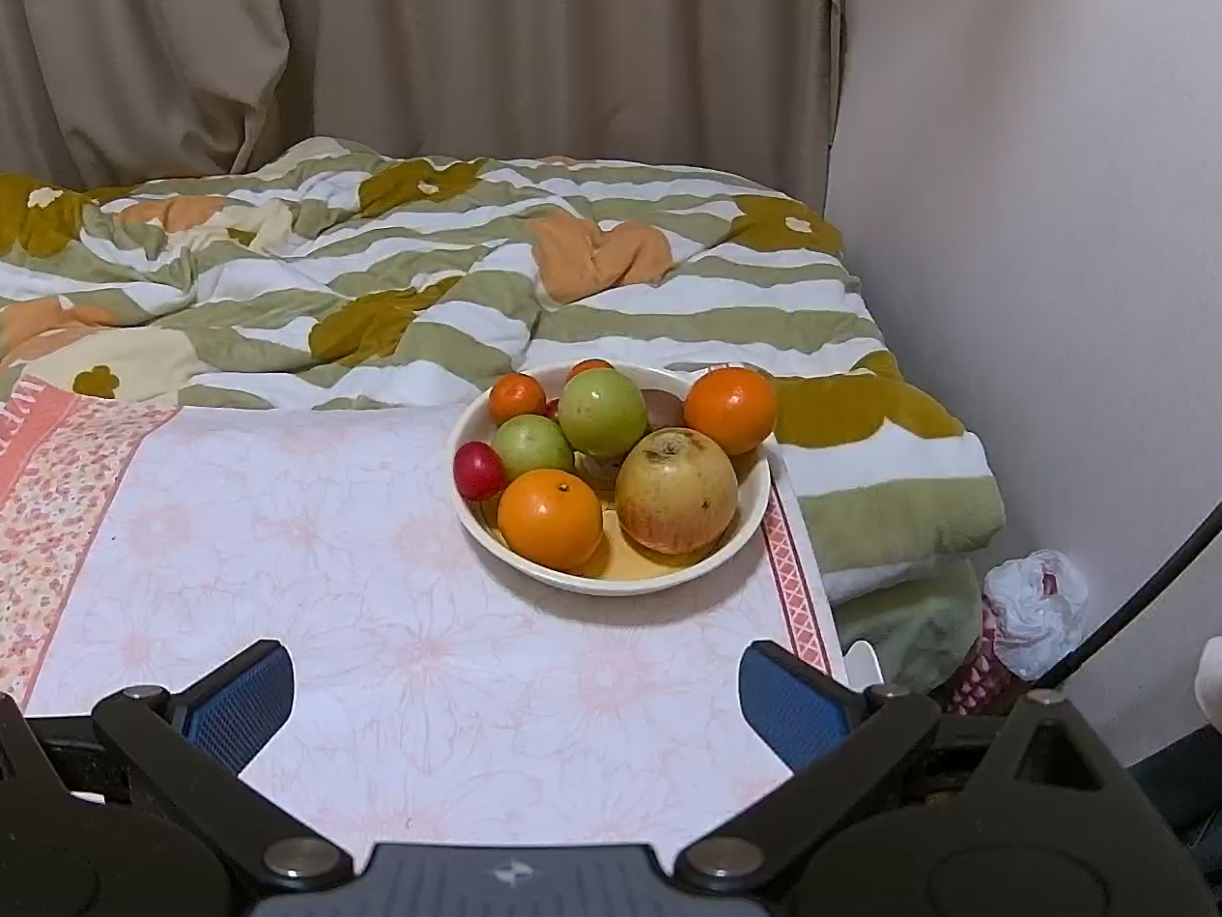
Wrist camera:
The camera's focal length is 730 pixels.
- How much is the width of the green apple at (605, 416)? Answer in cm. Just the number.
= 5.3
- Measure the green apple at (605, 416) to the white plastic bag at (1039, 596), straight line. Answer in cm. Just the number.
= 65.0
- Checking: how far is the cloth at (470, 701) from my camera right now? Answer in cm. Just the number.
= 36.3
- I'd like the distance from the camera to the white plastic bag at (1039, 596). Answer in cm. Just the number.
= 67.5
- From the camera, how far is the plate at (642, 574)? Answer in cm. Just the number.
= 41.0
